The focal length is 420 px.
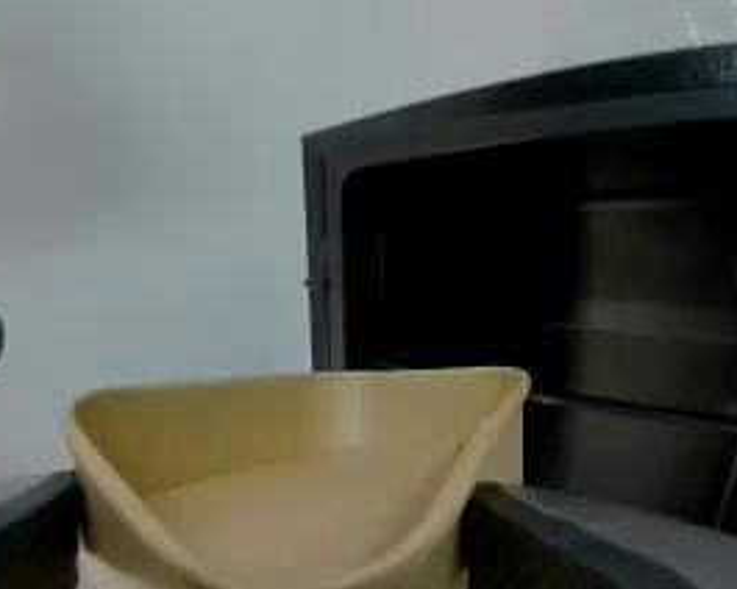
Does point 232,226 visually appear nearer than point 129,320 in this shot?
No

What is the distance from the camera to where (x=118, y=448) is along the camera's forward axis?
11.5 cm

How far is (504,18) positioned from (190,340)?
639mm

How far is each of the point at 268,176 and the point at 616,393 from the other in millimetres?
569

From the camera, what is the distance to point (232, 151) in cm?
59.9

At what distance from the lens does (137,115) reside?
48.2 cm

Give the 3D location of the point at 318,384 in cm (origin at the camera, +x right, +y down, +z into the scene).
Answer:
(-2.2, 4.1, 18.7)

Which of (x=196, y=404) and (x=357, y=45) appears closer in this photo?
(x=196, y=404)

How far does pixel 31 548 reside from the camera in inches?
2.44

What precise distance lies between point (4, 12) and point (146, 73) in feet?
0.676

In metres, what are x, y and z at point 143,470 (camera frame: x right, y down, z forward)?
(-0.074, 0.061, 0.122)

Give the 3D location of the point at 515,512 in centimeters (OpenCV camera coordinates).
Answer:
(3.2, 4.5, 8.2)

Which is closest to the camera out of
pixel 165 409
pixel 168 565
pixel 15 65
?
pixel 168 565

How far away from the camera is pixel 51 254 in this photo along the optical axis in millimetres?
414

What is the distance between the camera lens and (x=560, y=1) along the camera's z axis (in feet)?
1.554

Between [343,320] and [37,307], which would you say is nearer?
[343,320]

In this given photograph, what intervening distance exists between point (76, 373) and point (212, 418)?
440mm

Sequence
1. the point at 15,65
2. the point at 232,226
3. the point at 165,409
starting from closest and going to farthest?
the point at 165,409
the point at 15,65
the point at 232,226

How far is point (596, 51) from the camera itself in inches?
18.30

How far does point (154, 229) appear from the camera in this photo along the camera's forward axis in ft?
1.689

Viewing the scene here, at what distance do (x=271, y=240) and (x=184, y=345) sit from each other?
22.2 cm

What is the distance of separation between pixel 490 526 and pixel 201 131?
616 millimetres

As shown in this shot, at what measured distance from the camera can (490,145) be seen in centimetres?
22.3
